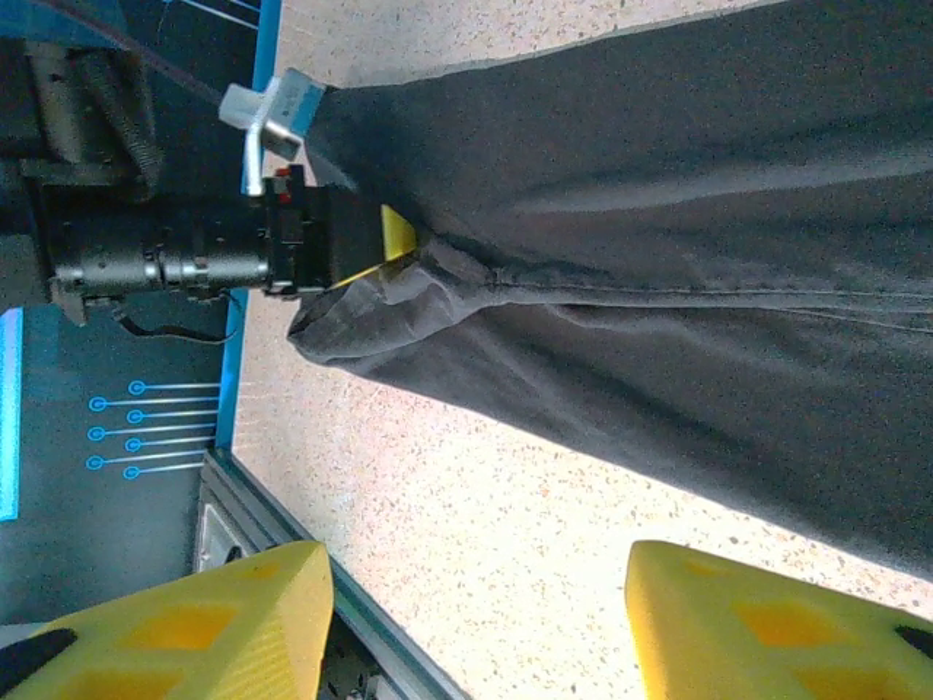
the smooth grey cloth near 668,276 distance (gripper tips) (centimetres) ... 22.2
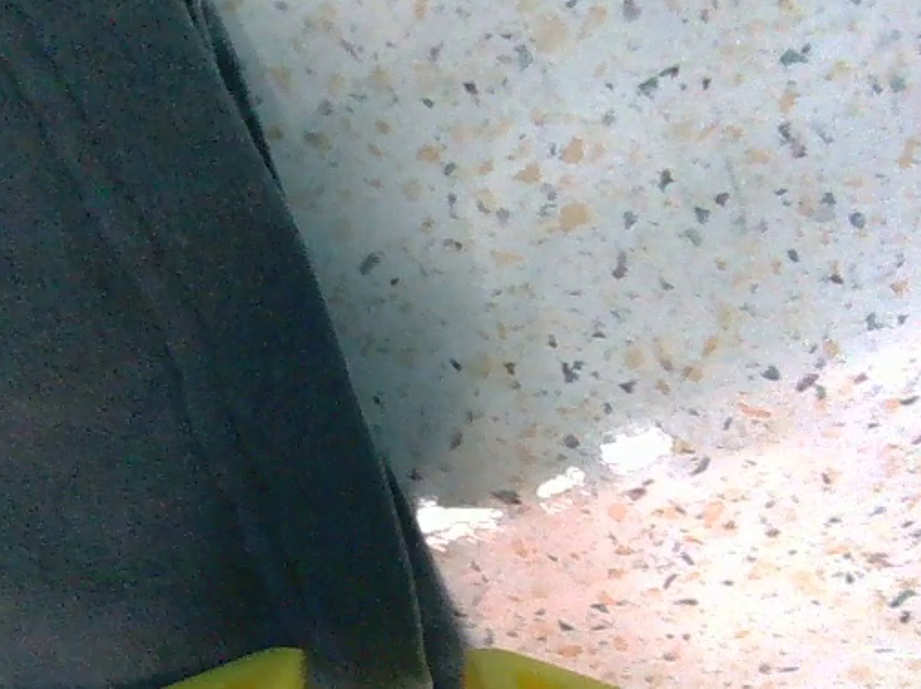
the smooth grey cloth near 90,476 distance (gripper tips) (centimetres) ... 5.3
